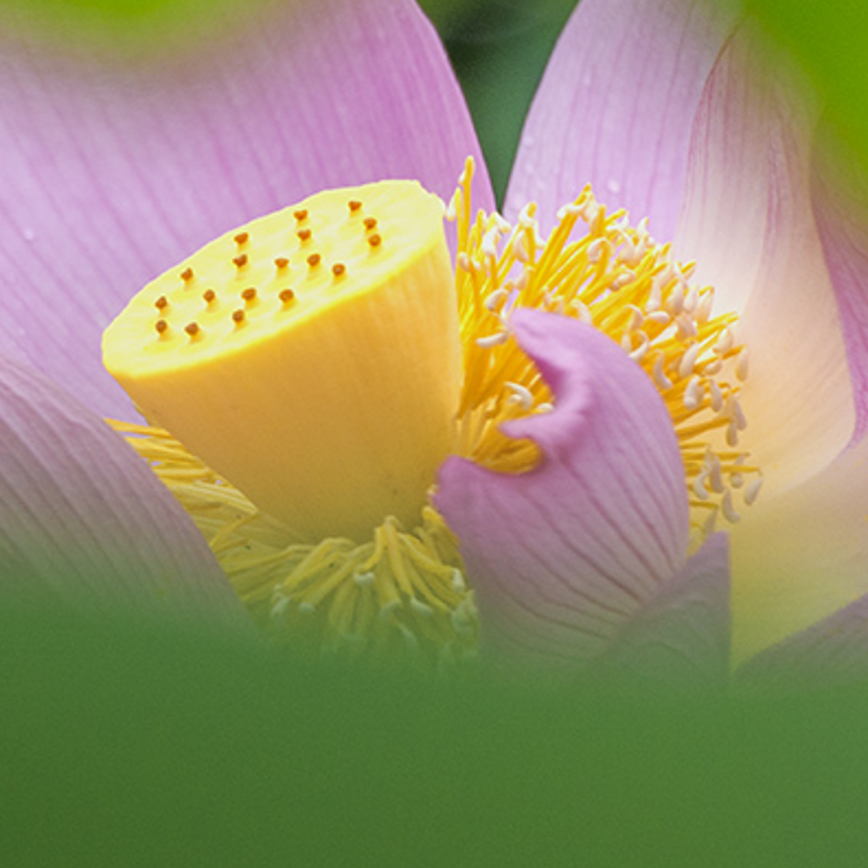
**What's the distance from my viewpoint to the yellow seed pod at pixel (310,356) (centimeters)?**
29.1cm

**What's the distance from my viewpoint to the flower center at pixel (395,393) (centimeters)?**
29.9cm

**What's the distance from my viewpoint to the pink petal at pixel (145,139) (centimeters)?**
38.7cm

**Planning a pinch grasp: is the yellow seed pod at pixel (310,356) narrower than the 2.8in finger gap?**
yes

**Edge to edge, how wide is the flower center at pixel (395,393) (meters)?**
0.059m

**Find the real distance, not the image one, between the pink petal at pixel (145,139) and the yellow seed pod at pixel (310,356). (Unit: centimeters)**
10.1cm

